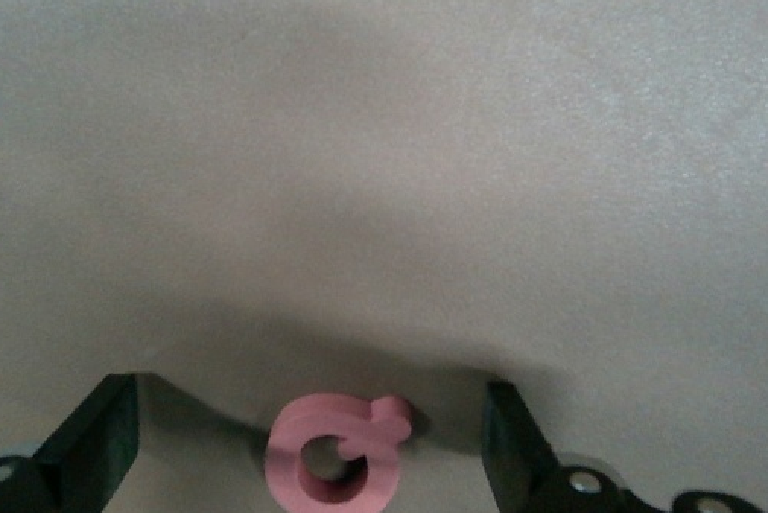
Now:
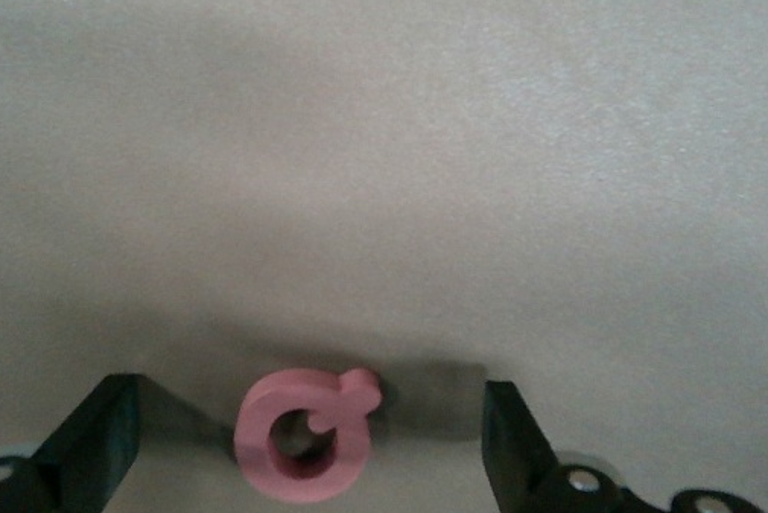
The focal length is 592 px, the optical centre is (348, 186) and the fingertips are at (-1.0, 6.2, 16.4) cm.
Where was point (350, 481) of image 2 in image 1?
[378, 510]
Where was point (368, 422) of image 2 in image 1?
[398, 449]
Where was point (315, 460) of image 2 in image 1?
[345, 485]
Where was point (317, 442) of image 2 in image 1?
[347, 468]
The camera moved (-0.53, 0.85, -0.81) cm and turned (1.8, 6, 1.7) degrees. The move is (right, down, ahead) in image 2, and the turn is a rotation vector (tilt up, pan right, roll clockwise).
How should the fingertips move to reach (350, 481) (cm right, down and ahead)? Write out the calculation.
Same point in image 1: (378, 510)
Lens distortion: small
Corrected for the turn = (378, 510) rotated by (-1.8, -6, -1.7) degrees = (326, 534)
Shift in y = 534 − 481 = 53 px
Pixels from centre = 534 − 186 = 348 px
Depth = (focal length × move down − pixels from centre × move ahead) / shift = (592 × 0.85 − 348 × (-0.81)) / 53 = (503.2 − (-281.88)) / 53 = 785.08 / 53 = 14.8 cm
Right of the camera = (x − centre x) × depth / focal length = (350 − 348) × 14.8 / 592 = 0.1 cm
Down from the camera = (y − centre y) × depth / focal length = (481 − 186) × 14.8 / 592 = 7.4 cm
Offset = (right, down, depth) − fingertips = (0.1, 7.4, 14.8) − (-1.0, 6.2, 16.4) = (1.1, 1.2, -1.6) cm
If I closed now, would that point be between the fingertips? maybe
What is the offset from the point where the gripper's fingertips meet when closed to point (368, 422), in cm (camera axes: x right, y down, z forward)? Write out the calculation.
Same point in image 1: (398, 449)
Lens distortion: small
Corrected for the turn = (398, 449) rotated by (-1.8, -6, -1.7) degrees = (344, 470)
Shift in y = 470 − 422 = 48 px
Pixels from centre = 470 − 186 = 284 px
Depth = (focal length × move down − pixels from centre × move ahead) / shift = (592 × 0.85 − 284 × (-0.81)) / 48 = (503.2 − (-230.04)) / 48 = 733.24 / 48 = 15.3 cm
Right of the camera = (x − centre x) × depth / focal length = (368 − 348) × 15.3 / 592 = 0.5 cm
Down from the camera = (y − centre y) × depth / focal length = (422 − 186) × 15.3 / 592 = 6.1 cm
Offset = (right, down, depth) − fingertips = (0.5, 6.1, 15.3) − (-1.0, 6.2, 16.4) = (1.5, -0.1, -1.1) cm
If I closed now, would that point be between the fingertips? yes
